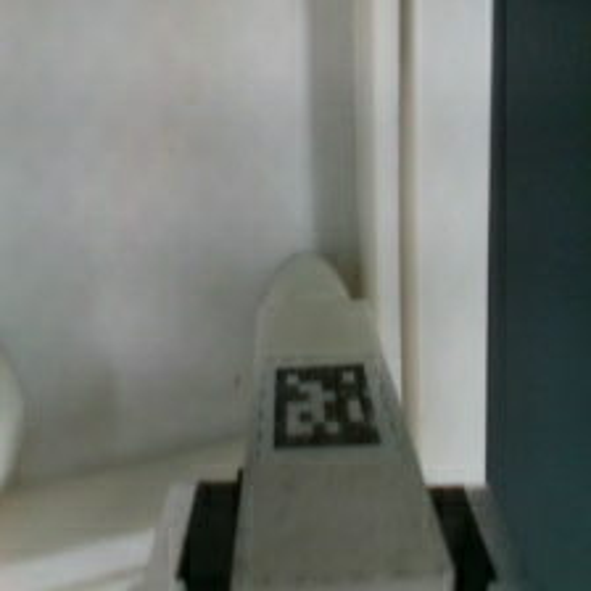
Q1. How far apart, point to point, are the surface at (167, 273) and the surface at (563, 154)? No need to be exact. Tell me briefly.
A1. Around 6in, point to point.

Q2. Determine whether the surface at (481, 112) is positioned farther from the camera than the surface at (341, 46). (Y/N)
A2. N

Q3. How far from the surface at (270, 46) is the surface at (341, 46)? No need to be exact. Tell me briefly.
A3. Approximately 1in.

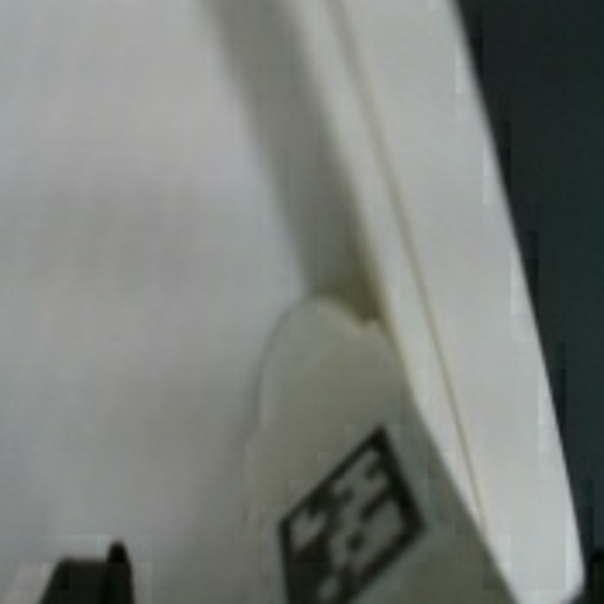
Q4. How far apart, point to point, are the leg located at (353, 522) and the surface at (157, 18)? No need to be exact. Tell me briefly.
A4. Around 3in, point to point.

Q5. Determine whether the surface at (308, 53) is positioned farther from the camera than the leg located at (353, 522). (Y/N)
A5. Y

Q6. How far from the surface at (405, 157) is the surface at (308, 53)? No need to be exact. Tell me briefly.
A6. Approximately 1in.

